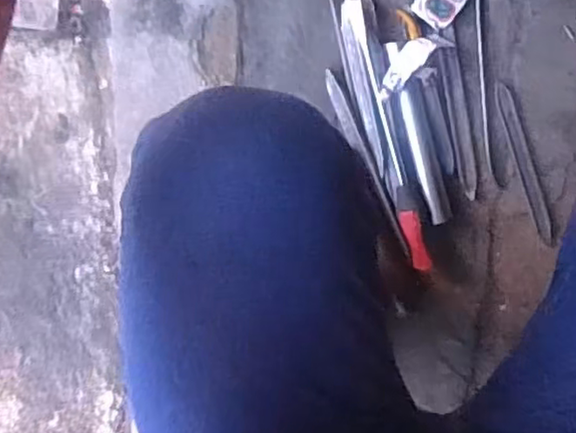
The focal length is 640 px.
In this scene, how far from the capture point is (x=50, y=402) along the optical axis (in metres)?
0.79

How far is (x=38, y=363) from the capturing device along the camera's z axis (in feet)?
2.58

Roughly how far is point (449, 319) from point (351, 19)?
1.152ft

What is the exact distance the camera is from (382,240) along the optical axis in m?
0.72

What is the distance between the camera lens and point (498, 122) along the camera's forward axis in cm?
65.5

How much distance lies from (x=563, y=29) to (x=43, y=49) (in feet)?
1.76

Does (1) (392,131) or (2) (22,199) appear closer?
(1) (392,131)

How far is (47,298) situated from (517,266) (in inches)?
20.13

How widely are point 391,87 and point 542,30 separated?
0.18 metres

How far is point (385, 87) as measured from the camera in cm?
64.4

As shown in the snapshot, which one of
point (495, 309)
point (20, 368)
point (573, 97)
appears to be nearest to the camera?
point (573, 97)

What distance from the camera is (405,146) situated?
26.04 inches

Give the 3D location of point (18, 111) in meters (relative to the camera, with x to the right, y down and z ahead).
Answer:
(-0.267, -0.112, 0.721)

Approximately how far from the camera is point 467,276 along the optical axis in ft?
2.33

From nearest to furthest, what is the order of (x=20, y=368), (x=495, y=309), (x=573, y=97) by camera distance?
(x=573, y=97), (x=495, y=309), (x=20, y=368)

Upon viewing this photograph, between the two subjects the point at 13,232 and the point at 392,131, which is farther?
the point at 13,232

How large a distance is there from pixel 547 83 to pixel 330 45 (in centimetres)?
23.8

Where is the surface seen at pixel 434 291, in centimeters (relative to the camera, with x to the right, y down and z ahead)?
(16.9, 8.5, 71.8)

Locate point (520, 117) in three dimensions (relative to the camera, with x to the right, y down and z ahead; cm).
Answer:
(25.2, -10.7, 64.9)

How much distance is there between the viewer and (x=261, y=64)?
0.66 meters

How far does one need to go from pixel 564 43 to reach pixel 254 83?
12.97 inches

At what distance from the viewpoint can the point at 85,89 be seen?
695 mm

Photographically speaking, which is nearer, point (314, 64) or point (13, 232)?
point (314, 64)
